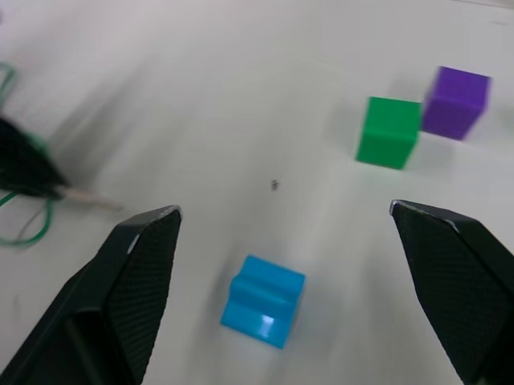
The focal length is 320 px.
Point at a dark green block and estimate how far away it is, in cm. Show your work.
Pixel: (389, 131)
Opposite edges: (383, 166), (397, 100)
Apparent size = √((397 - 383)² + (166 - 100)²) = 67 px
Real size ≈ 3.9 cm
Distance from the camera = focal length · real size / apparent size = 320 · 3.9 / 67 = 18.6 cm
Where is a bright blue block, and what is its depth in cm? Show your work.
Pixel: (264, 301)
Opposite edges: (249, 335), (276, 265)
Apparent size = √((276 - 249)² + (335 - 265)²) = 75 px
Real size ≈ 3.4 cm
Distance from the camera = focal length · real size / apparent size = 320 · 3.4 / 75 = 14.5 cm
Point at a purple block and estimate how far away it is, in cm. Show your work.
Pixel: (457, 101)
Opposite edges: (447, 137), (464, 71)
Apparent size = √((464 - 447)² + (137 - 71)²) = 68 px
Real size ≈ 4.0 cm
Distance from the camera = focal length · real size / apparent size = 320 · 4.0 / 68 = 18.8 cm
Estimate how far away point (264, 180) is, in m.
0.193
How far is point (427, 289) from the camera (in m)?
0.083
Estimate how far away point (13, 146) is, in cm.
16.1
